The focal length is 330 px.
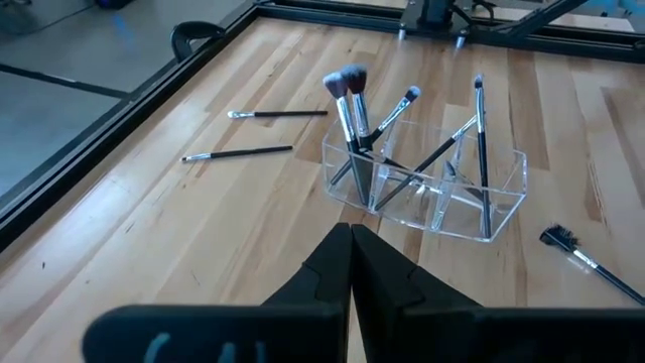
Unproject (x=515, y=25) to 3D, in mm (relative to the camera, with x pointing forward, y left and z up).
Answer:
(567, -334, 279)

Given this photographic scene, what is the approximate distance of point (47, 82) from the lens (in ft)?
6.789

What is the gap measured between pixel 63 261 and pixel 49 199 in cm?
9.2

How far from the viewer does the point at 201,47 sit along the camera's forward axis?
0.572m

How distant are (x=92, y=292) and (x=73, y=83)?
2.329 m

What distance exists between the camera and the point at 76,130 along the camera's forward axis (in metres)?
1.743

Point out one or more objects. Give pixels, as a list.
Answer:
- clear holder (428, 187)

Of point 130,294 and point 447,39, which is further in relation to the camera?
point 447,39

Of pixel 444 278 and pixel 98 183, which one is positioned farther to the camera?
pixel 98 183

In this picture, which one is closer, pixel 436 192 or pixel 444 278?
pixel 444 278

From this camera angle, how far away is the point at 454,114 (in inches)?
18.23

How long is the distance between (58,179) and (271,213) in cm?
25.4

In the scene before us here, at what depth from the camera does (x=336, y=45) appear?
60.5 cm

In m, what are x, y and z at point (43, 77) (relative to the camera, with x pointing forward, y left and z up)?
(2.110, 1.834, 0.705)

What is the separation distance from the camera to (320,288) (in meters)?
0.063

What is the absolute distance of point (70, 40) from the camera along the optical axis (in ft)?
7.953

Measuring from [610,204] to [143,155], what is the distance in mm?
556

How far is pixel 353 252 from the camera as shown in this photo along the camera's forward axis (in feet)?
0.281
